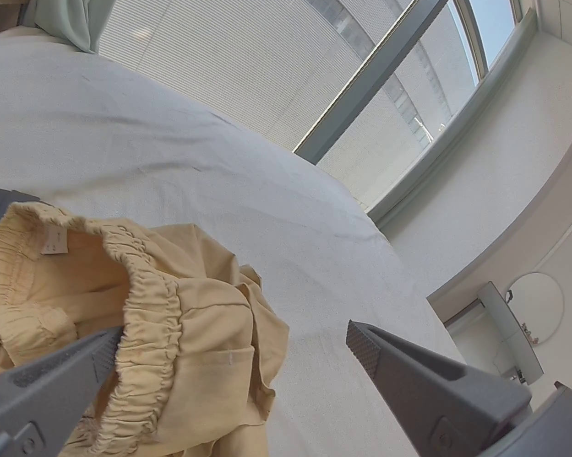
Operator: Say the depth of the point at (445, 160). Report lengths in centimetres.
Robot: ~183.6 cm
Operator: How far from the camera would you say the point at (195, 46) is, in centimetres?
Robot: ~81.2 cm
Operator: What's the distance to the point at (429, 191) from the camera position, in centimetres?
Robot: ~195.8 cm
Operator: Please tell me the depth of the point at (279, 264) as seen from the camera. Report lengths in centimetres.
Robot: ~44.8 cm
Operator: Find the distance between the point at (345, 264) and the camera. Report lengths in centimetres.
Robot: ~67.6 cm
